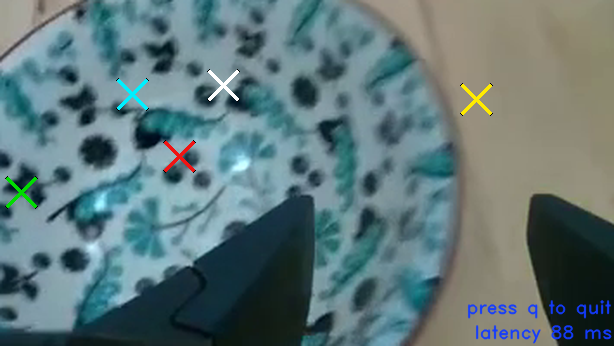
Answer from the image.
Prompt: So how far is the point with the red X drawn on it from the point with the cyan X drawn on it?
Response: 0.9 inches

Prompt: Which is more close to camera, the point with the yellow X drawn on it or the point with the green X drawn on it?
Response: the point with the green X drawn on it

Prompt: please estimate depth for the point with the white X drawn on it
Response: 6.8 inches

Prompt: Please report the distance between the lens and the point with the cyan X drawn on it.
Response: 6.6 inches

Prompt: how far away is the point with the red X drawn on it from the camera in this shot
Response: 6.9 inches

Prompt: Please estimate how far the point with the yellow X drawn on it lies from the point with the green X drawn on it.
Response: 5.4 inches

